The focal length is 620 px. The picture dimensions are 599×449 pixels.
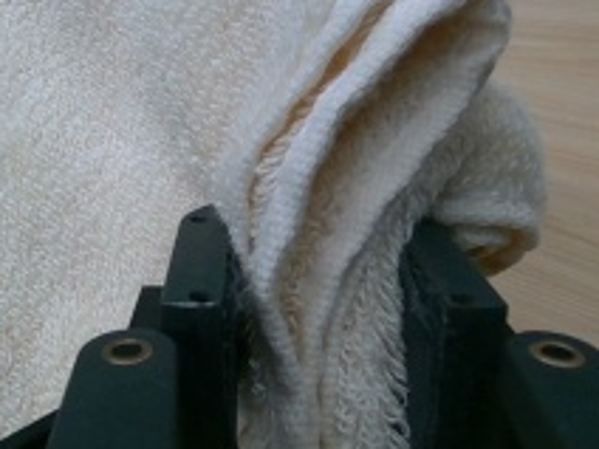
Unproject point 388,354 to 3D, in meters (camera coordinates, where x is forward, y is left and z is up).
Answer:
(0.083, -0.012, -0.017)

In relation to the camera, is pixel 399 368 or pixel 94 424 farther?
pixel 399 368

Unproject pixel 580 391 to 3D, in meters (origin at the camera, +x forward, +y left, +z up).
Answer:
(0.065, -0.028, -0.017)

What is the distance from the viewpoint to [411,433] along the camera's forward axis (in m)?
0.082

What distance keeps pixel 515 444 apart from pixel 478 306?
0.015m

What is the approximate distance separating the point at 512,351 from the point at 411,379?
1.5 cm

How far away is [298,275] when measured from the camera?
0.264 feet

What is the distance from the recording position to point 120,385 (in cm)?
6.2

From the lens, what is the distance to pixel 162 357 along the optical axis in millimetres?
67

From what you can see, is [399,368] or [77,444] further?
[399,368]

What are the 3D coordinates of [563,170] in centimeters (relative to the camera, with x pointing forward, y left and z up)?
(30.9, -12.8, 2.6)

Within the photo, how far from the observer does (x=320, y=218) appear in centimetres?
7.9

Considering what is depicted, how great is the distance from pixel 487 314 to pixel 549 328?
20.1 cm

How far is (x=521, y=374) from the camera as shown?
68 mm

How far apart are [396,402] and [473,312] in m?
0.018

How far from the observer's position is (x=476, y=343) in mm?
74

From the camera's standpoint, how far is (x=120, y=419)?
57 mm

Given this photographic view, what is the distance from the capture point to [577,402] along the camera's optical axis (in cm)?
6.3

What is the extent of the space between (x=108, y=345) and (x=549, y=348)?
0.166 ft

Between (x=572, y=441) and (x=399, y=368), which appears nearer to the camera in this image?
(x=572, y=441)
